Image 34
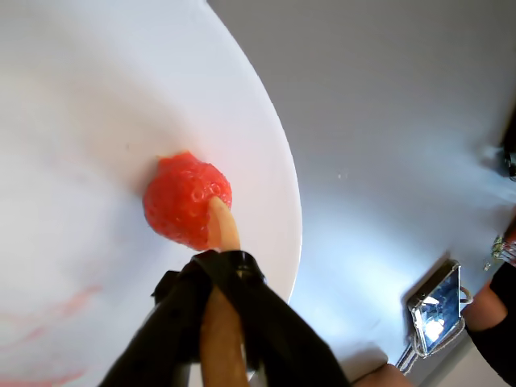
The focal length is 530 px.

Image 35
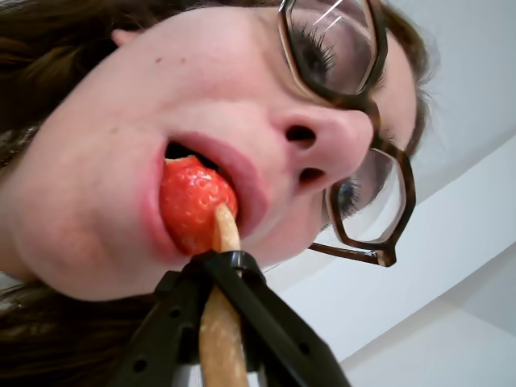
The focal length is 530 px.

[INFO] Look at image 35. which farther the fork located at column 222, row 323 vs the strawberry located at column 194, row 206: the strawberry
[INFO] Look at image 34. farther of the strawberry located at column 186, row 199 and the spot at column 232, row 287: the strawberry located at column 186, row 199
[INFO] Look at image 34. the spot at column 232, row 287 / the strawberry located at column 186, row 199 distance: 6.4 centimetres
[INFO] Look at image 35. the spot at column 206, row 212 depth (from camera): 17.6 centimetres
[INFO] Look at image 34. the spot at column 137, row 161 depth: 18.9 centimetres
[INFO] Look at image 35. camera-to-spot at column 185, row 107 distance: 19.2 centimetres
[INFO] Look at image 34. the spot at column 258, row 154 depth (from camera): 22.5 centimetres
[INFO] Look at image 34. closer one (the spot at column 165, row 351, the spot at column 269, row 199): the spot at column 165, row 351
